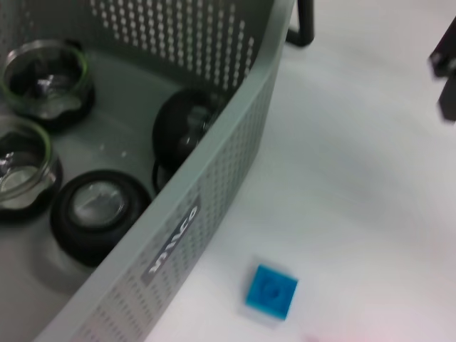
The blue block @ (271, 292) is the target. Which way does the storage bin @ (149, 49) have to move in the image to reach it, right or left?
right
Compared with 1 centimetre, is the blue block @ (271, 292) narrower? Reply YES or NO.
NO
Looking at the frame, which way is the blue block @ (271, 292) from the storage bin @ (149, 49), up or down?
down
